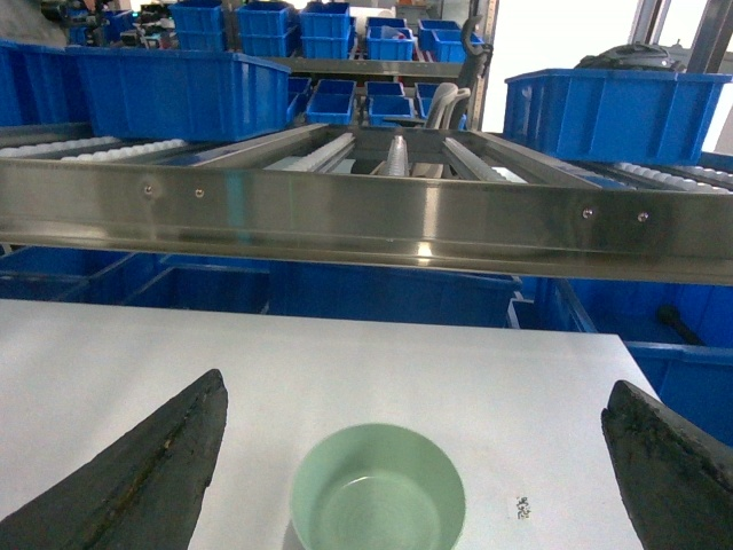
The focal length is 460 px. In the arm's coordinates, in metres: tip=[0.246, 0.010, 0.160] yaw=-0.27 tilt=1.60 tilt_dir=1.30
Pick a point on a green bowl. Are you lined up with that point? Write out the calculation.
Green bowl: pixel (378, 487)
Going straight down, the gripper lands: below the image
Offset right in the image ≈ -0.004 m
Offset up in the image ≈ 0.162 m
Image right, in the arm's axes = (cos(yaw), sin(yaw)) = (cos(-0.27), sin(-0.27)) = (0.964, -0.267)
Image up, in the arm's axes = (-sin(yaw), cos(yaw)) = (0.267, 0.964)
Move = offset right × image right + offset up × image up = -0.004 × (0.964, -0.267) + 0.162 × (0.267, 0.964) = (0.039, 0.157) m
Goal = tip + move = (0.246, 0.010) + (0.039, 0.157) = (0.285, 0.167) m
Length of the move = √(0.039² + 0.157²) = 0.162 m
Lined up (within 0.02 m)? 0.162 ≥ 0.02, so no
